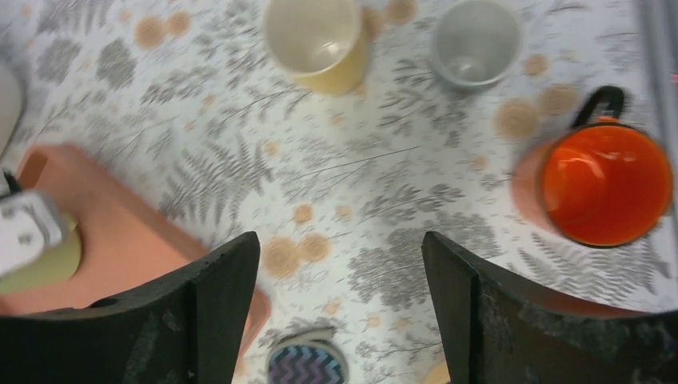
Operator: Is the yellow mug near x=314, y=36 less than 6.6 in from where the fingers end?
Robot: Nope
